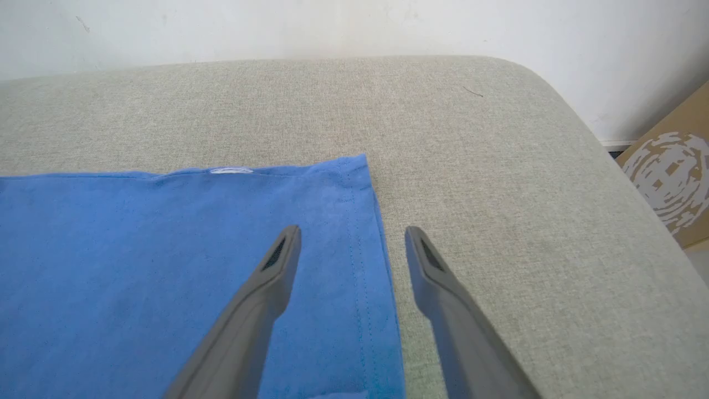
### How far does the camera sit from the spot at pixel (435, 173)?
Roughly 197 mm

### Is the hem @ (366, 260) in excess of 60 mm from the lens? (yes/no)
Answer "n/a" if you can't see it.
Yes

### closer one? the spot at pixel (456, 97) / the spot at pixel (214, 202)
The spot at pixel (214, 202)

